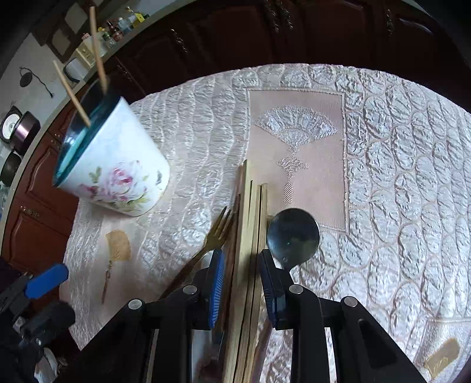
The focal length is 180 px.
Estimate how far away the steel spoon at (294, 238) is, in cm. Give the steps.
Physical size: about 4.1 cm
Opposite edges: (279, 212), (307, 261)
Size in the image = sqrt((307 - 279)^2 + (261 - 212)^2) = 56 px
Depth = focal length * physical size / size in the image = 180 * 4.1 / 56 = 13.2 cm
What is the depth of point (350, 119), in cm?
13.0
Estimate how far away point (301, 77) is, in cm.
14.0
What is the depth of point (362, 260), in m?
0.105
